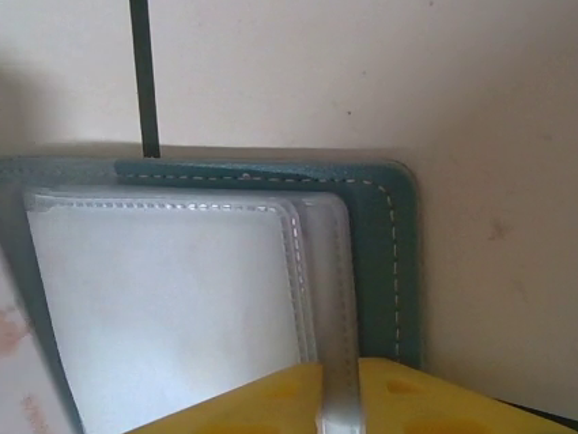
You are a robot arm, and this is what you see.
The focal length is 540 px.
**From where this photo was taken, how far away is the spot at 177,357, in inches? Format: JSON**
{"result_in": 4.1}

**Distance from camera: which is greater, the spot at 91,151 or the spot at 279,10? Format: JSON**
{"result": "spot at 91,151"}

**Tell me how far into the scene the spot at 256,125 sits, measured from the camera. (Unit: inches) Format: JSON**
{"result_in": 3.6}

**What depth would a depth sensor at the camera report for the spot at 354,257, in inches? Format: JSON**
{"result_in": 3.4}

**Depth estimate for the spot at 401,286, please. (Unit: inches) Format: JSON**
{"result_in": 3.4}

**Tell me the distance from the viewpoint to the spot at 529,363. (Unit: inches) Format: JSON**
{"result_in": 3.3}

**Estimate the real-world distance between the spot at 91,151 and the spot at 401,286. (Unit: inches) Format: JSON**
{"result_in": 2.6}

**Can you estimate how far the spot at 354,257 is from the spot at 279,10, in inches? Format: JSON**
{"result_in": 1.6}

